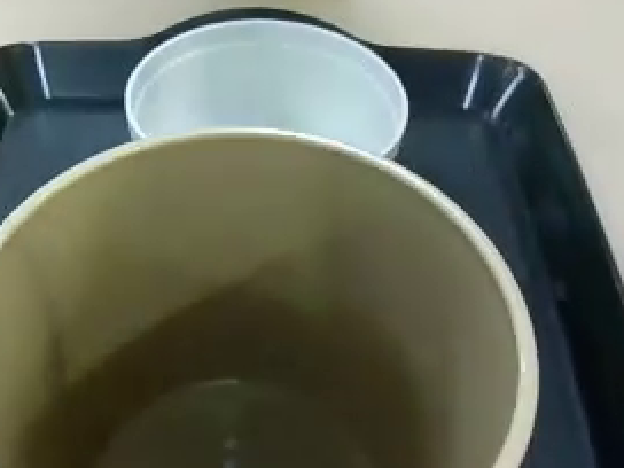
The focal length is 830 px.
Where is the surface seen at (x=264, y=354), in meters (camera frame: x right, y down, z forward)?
(-0.009, 0.024, 0.167)

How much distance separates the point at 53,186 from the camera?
123 millimetres

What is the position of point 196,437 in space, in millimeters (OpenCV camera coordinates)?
(-25, 44, 176)

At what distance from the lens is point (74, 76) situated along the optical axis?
0.402m

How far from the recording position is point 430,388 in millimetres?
142

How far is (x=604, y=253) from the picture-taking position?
1.069 feet

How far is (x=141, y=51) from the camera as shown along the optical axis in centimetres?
40.1

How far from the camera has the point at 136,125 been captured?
1.033 ft

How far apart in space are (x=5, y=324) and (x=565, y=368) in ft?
0.820

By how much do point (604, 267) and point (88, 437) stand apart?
0.773ft

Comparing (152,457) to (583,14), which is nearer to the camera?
(152,457)

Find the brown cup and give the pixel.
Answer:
(244, 377)

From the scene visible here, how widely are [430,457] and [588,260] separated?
0.214 metres

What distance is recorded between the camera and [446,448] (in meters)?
0.135

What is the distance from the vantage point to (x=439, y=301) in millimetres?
134

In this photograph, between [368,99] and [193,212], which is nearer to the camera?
[193,212]

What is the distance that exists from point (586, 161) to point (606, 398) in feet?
0.504

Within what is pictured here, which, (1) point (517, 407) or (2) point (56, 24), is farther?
(2) point (56, 24)
